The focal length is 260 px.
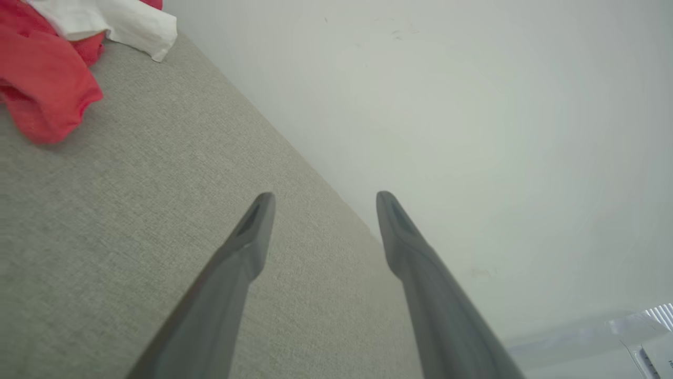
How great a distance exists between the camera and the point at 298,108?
1.944 feet

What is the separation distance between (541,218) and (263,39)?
0.837 m

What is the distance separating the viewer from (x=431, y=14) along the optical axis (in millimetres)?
477

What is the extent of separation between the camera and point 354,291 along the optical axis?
0.352m

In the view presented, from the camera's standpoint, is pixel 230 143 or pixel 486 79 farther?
pixel 486 79

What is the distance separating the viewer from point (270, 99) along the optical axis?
587mm

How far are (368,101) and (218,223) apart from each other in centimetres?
43.7

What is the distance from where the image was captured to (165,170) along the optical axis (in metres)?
0.223

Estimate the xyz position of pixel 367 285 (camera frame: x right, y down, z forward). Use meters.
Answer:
(0.050, 0.157, 0.390)

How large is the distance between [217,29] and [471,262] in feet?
3.033

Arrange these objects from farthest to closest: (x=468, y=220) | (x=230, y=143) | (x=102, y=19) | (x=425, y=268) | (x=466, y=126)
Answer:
(x=468, y=220) > (x=466, y=126) > (x=230, y=143) > (x=102, y=19) > (x=425, y=268)

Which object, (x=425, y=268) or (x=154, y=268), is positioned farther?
(x=154, y=268)

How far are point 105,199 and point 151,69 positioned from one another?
0.172 m

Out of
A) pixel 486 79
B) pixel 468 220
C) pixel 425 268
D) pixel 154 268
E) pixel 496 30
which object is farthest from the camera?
pixel 468 220

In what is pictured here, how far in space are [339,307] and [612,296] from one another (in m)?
1.055

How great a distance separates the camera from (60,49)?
0.163 m

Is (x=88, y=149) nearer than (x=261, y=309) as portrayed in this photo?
Yes

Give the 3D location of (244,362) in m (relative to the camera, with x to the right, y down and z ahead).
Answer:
(-0.069, 0.138, 0.194)

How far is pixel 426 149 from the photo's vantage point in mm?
619

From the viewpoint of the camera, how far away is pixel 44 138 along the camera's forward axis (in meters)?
0.150

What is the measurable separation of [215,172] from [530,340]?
4.428 ft

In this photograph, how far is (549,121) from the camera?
0.560 metres

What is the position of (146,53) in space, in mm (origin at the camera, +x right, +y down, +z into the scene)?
(-210, -145, 283)
